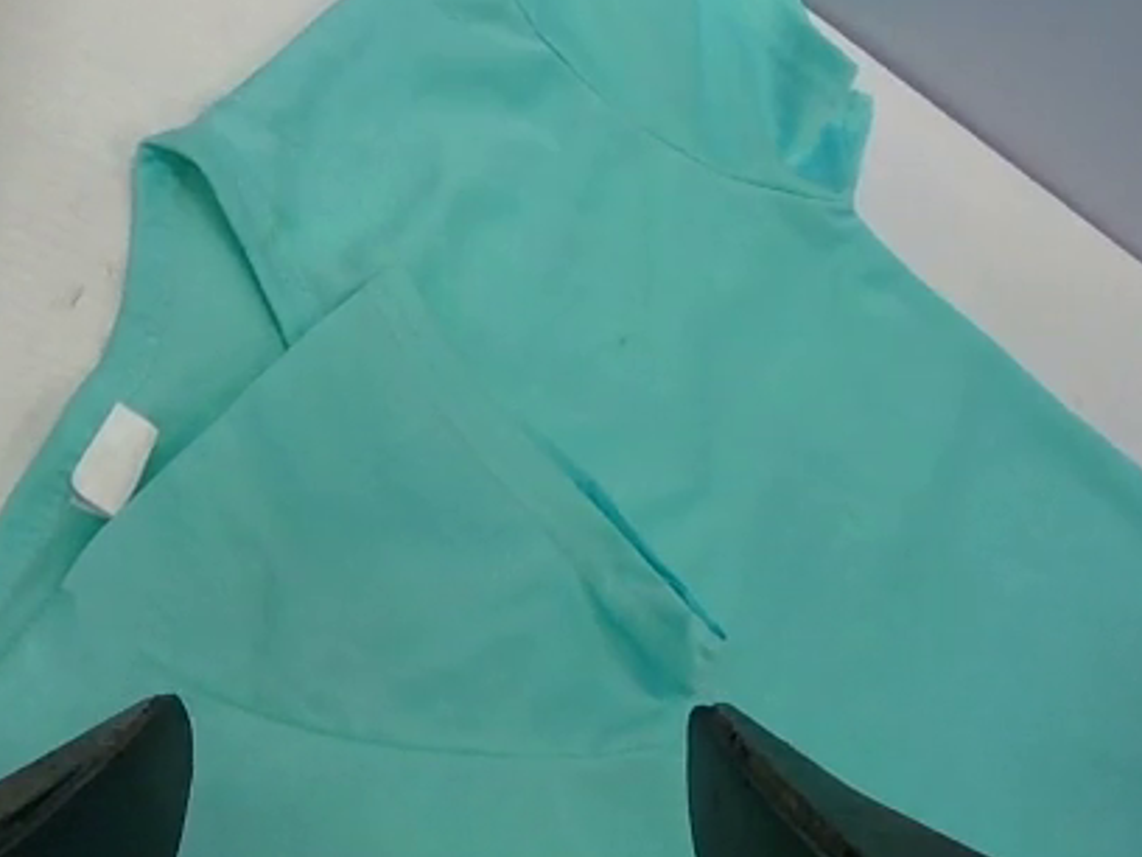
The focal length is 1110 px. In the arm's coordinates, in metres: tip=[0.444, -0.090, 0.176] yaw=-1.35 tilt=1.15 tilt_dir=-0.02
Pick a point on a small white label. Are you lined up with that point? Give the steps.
Small white label: at (113, 463)
Going straight down, the gripper lands at: (176, 765)
Error right in the picture ~ -0.023 m
Error up in the picture ~ 0.078 m
Picture right, in the arm's axes = (cos(yaw), sin(yaw)) = (cos(-1.35), sin(-1.35)) = (0.219, -0.976)
Picture up, in the arm's axes = (-sin(yaw), cos(yaw)) = (0.976, 0.219)
Move = error right * picture right + error up * picture up = -0.023 * (0.219, -0.976) + 0.078 * (0.976, 0.219) = (0.071, 0.040) m
New position = tip + move = (0.444, -0.090) + (0.071, 0.040) = (0.515, -0.050) m
Length of the move = sqrt(0.071**2 + 0.040**2) = 0.081 m
Lined up (within 0.02 m)? 0.081 >= 0.02, so no
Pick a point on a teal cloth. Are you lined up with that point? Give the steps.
Teal cloth: at (575, 435)
Going straight down, the gripper lands at: (176, 765)
Error right in the picture ~ 0.119 m
Error up in the picture ~ 0.111 m
Picture right, in the arm's axes = (cos(yaw), sin(yaw)) = (cos(-1.35), sin(-1.35)) = (0.219, -0.976)
Picture up, in the arm's axes = (-sin(yaw), cos(yaw)) = (0.976, 0.219)
Move = error right * picture right + error up * picture up = 0.119 * (0.219, -0.976) + 0.111 * (0.976, 0.219) = (0.134, -0.092) m
New position = tip + move = (0.444, -0.090) + (0.134, -0.092) = (0.578, -0.182) m
Length of the move = sqrt(0.134**2 + (-0.092)**2) = 0.163 m
Lined up (within 0.02 m)? 0.163 >= 0.02, so no
